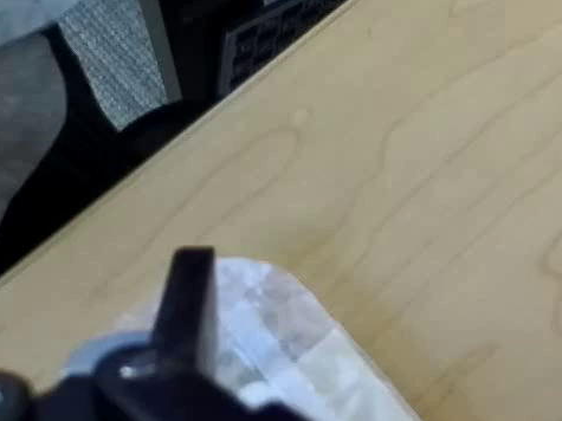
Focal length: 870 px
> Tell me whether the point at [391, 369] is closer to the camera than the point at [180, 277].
no
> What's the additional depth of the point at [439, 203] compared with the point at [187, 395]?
approximately 148 mm
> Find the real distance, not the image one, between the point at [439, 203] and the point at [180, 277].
approximately 131 mm
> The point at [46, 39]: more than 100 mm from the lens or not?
yes
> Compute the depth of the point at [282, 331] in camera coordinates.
approximately 238 mm
